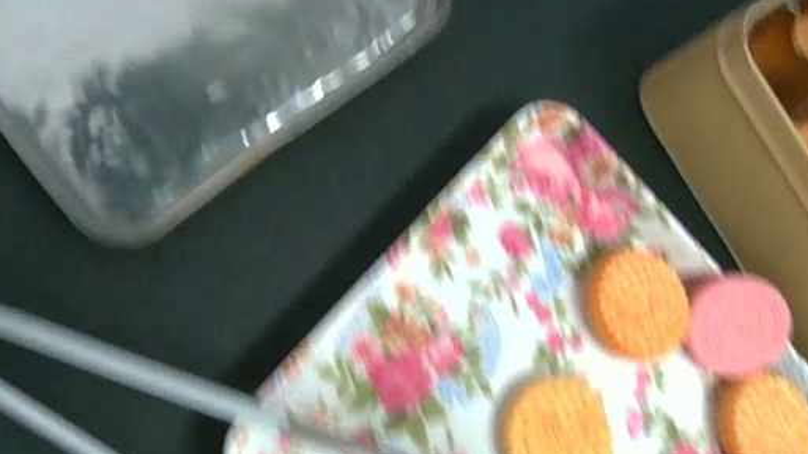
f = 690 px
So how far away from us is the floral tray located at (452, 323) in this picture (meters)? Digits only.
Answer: 0.273
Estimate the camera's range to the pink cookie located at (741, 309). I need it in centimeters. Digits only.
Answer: 29.5
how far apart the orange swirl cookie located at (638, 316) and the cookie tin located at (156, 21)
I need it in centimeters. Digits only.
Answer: 22.8
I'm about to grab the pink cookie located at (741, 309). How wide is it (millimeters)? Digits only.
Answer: 45
